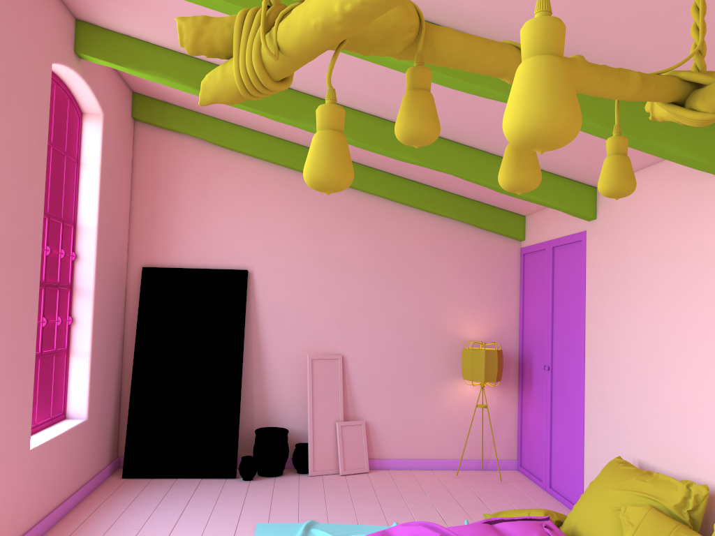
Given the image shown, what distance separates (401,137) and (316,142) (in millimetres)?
233

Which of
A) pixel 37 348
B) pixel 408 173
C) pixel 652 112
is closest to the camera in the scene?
pixel 652 112

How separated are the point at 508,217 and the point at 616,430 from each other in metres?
2.93

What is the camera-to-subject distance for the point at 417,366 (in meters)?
7.10

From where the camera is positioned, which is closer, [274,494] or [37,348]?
[37,348]

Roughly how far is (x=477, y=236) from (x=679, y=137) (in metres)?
3.70

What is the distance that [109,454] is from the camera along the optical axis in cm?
644

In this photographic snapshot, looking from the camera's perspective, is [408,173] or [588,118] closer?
[588,118]

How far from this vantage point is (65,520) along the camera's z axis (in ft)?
16.6

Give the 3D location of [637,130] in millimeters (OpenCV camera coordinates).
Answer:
(1612, -832, 3569)

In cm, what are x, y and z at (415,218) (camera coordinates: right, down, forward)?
(67, -66, 719)

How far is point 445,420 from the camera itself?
710cm

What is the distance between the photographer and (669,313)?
430cm

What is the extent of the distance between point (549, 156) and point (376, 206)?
251cm

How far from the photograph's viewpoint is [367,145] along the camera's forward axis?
5.28m

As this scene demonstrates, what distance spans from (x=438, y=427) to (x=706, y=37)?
5124 mm

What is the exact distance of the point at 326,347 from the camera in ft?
23.0

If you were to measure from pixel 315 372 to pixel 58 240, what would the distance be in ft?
9.60

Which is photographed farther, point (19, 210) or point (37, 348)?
point (37, 348)

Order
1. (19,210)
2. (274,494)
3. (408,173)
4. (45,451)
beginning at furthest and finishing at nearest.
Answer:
(408,173) > (274,494) > (45,451) > (19,210)

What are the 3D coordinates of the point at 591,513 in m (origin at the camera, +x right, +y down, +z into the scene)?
(1.54, 1.57, 4.07)

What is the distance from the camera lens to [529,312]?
699cm

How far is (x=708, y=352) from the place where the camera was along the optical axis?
3.89 meters
